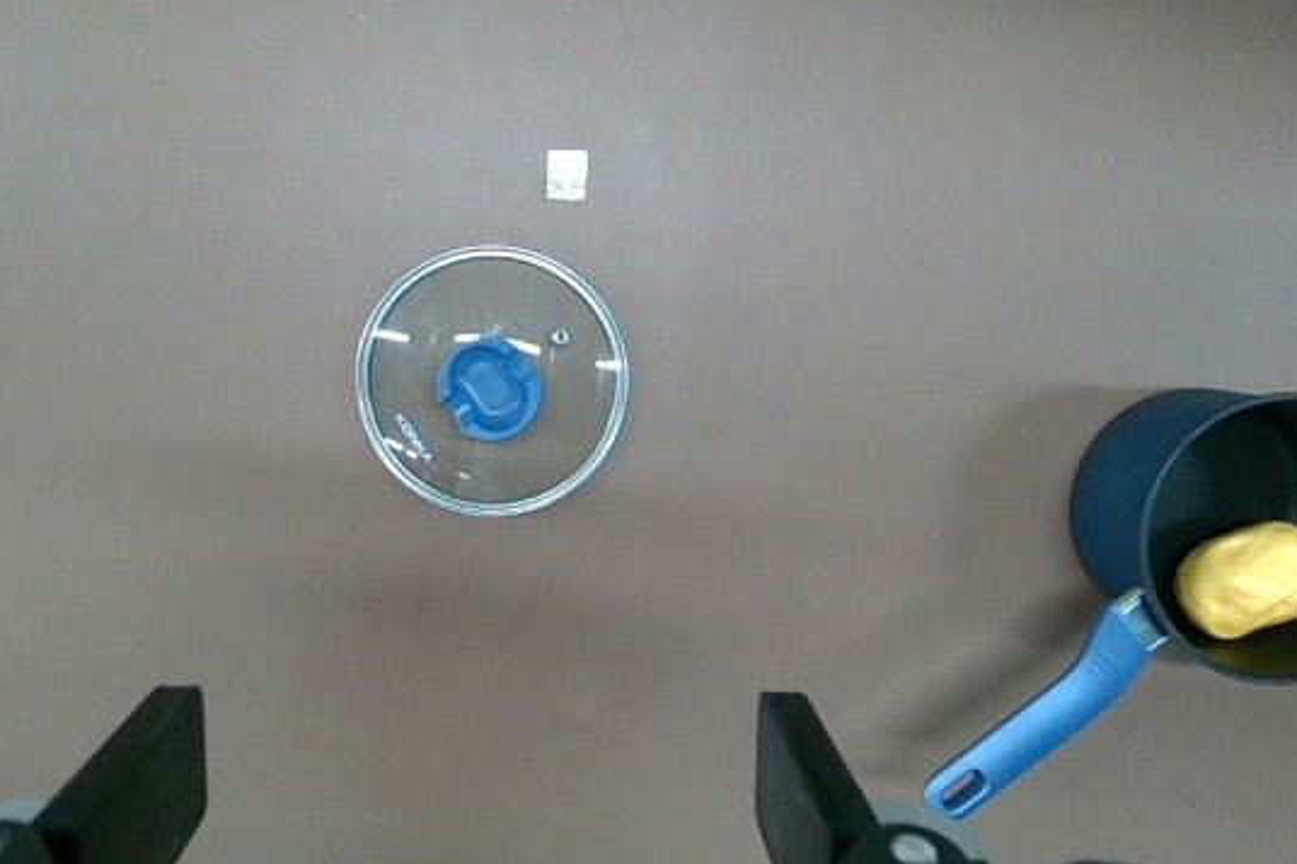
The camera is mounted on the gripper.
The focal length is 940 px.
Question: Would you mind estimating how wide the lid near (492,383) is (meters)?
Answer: 0.171 m.

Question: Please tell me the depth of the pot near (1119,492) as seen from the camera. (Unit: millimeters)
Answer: 558 mm.

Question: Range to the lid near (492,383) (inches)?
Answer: 21.6 in.

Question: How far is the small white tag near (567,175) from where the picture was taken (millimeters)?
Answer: 589 mm.

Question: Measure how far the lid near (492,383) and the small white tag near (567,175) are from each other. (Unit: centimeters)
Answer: 14.3 cm.

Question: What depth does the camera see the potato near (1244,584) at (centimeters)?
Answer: 56.0 cm.

